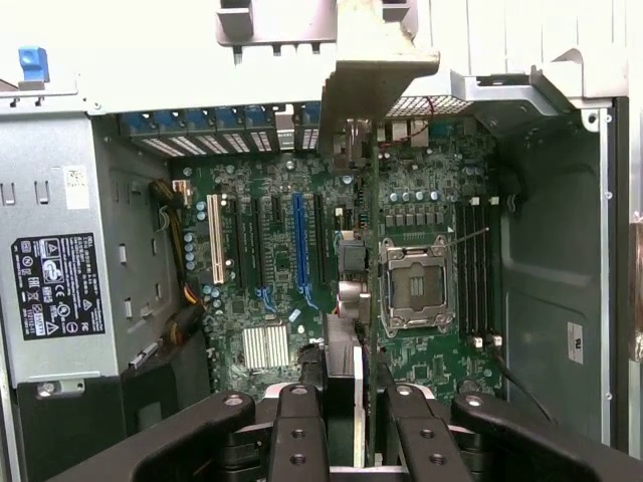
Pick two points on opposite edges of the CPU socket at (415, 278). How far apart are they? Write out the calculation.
Real span ≈ 8.3 cm
Edge pixels: (414, 246), (418, 326)
Apparent span = √((418 - 414)² + (326 - 246)²) = 80 px
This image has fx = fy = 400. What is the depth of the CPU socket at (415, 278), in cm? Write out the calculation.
Distance = focal length · real span / apparent span = 400 · 8.3 / 80 = 41.5 cm
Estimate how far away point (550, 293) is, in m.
0.334
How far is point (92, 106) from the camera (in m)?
0.233
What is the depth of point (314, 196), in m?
0.388
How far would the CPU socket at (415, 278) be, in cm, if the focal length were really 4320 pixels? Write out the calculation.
Distance = focal length · real span / apparent span = 4320 · 8.3 / 80 = 448.2 cm
